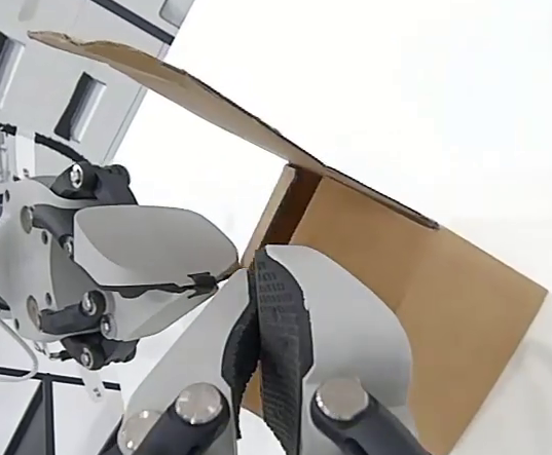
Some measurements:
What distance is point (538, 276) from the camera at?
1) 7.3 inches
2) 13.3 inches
1) 7.3 inches

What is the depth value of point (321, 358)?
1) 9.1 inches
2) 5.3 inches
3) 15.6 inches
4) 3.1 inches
4) 3.1 inches

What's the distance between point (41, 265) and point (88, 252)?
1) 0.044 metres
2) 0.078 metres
1) 0.044 metres

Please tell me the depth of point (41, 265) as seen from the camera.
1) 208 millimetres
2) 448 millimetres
1) 208 millimetres

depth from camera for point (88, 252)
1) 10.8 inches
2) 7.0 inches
2) 7.0 inches

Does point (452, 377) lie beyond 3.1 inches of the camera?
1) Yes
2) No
1) Yes

